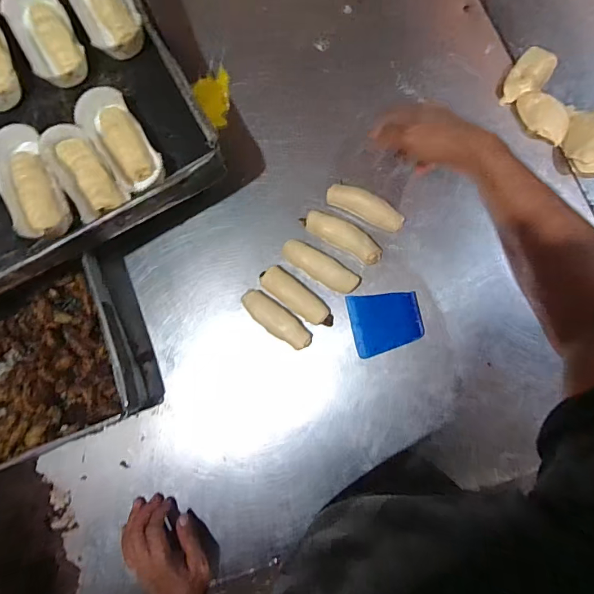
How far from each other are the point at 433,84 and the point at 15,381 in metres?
0.698

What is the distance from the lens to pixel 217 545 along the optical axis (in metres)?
0.522

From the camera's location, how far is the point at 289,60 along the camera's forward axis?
568mm

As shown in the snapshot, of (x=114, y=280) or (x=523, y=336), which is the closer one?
(x=523, y=336)

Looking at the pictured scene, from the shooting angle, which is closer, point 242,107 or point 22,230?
point 22,230

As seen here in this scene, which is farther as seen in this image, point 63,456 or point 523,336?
point 63,456

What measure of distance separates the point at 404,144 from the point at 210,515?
51.2 cm

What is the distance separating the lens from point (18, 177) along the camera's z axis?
492 millimetres

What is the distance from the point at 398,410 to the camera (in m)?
0.507

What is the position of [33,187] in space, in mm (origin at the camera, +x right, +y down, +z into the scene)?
(-324, -135, 494)

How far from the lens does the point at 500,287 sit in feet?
1.632

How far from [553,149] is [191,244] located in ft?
1.624

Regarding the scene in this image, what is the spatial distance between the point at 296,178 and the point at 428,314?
0.837ft

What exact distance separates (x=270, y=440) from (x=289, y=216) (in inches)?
12.05

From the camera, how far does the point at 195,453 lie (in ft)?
1.774

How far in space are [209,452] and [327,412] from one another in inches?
6.57

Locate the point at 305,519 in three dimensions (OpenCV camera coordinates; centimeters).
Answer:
(1.0, 28.6, 51.6)

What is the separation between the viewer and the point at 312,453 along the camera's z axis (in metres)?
0.530

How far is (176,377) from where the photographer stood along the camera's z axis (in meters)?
0.552

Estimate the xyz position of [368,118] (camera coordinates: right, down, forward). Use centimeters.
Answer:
(9.8, -24.4, 54.8)

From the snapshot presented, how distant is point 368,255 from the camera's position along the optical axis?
508 mm
